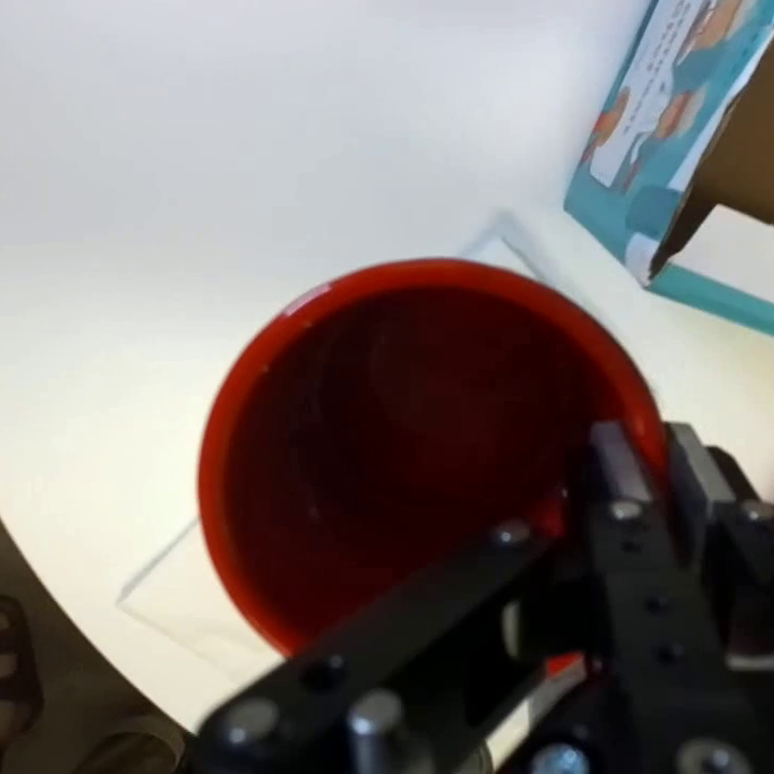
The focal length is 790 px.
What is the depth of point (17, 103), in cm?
39.2
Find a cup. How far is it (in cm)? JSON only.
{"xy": [410, 431], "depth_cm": 23.8}
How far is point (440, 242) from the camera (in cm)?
43.6
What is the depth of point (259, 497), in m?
0.183
